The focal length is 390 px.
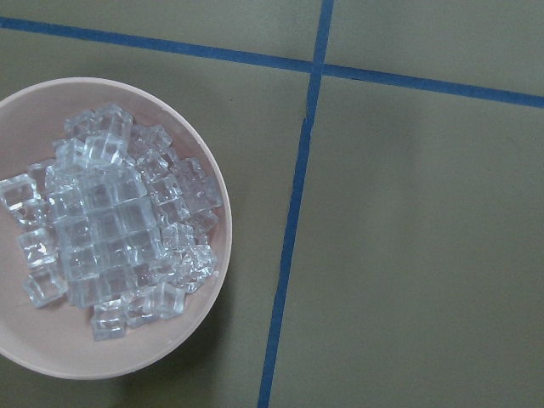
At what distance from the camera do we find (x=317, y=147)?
0.352 meters

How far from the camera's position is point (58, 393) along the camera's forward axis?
360 millimetres

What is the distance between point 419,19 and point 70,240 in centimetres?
34.7

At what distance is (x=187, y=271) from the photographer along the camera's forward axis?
1.012 feet

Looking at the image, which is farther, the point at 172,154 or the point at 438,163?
the point at 438,163

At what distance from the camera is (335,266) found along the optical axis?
0.354 metres

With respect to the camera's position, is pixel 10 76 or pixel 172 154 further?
pixel 10 76

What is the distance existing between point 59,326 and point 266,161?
0.215m

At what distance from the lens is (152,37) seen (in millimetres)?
353

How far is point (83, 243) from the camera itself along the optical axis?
0.300 metres

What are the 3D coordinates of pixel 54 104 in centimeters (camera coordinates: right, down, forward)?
(-15.7, -7.0, 28.2)

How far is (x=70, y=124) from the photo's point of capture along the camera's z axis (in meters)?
0.304

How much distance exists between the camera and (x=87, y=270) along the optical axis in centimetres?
30.1

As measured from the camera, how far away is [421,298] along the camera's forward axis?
353 mm

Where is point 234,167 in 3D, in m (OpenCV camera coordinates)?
(-0.035, -0.031, 0.354)

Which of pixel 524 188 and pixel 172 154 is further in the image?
pixel 524 188

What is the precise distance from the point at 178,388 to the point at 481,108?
372 mm

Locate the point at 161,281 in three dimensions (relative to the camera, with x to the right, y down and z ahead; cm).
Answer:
(-8.7, 6.2, 30.8)

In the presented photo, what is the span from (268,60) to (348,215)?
0.511 ft

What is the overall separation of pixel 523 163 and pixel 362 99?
154mm

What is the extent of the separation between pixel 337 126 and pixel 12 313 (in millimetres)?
302
